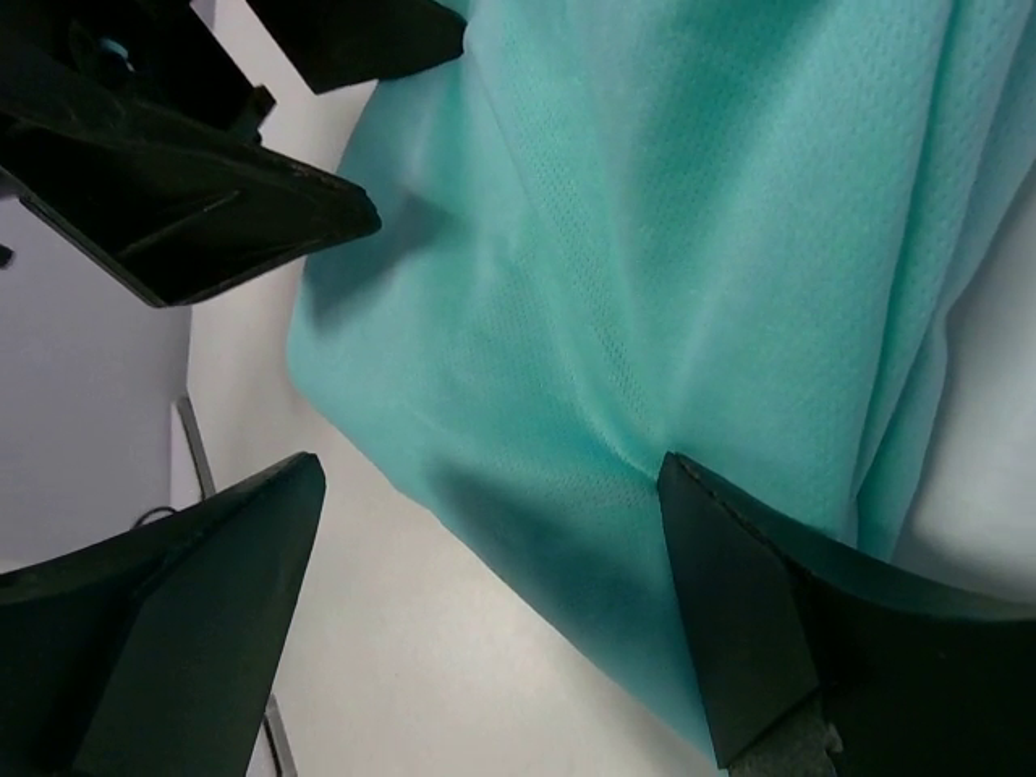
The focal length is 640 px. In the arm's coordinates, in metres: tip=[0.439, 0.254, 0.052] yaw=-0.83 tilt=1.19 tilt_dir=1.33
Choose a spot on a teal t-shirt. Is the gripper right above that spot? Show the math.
Teal t-shirt: at (680, 243)
Where the gripper would land: (580, 461)
Gap right in the picture ≈ 0.034 m
Gap up in the picture ≈ 0.050 m
Picture right, in the arm's axes = (cos(yaw), sin(yaw)) = (cos(-0.83), sin(-0.83)) = (0.675, -0.738)
Picture up, in the arm's axes = (-sin(yaw), cos(yaw)) = (0.738, 0.675)
Move = gap right * picture right + gap up * picture up = 0.034 * (0.675, -0.738) + 0.050 * (0.738, 0.675) = (0.060, 0.009) m
Goal = tip + move = (0.439, 0.254) + (0.060, 0.009) = (0.499, 0.263) m
Length of the move = sqrt(0.060^2 + 0.009^2) = 0.061 m
Lined up (within 0.02 m)? 0.061 >= 0.02, so no
